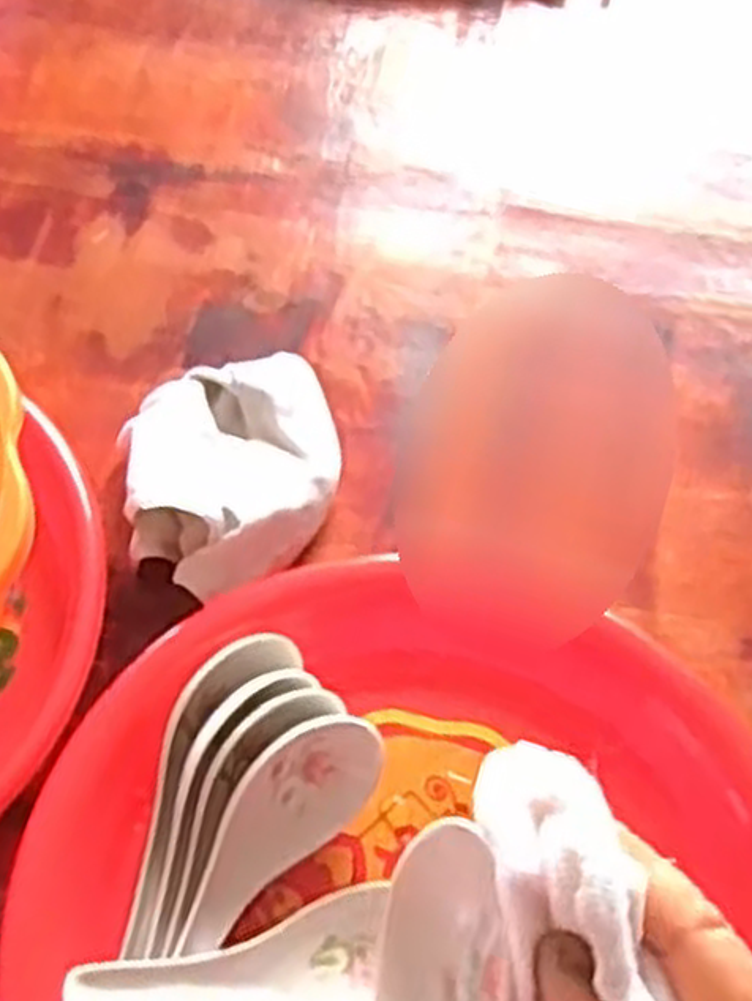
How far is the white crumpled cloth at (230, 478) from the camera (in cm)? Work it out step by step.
Edge pixels: (202, 366), (202, 604)
Physical span ≈ 9.6 cm
Apparent span = 604 - 366 = 238 px
Focal length ≈ 1190 px
Distance = focal length * physical span / apparent span = 1190 * 9.6 / 238 = 48.0 cm
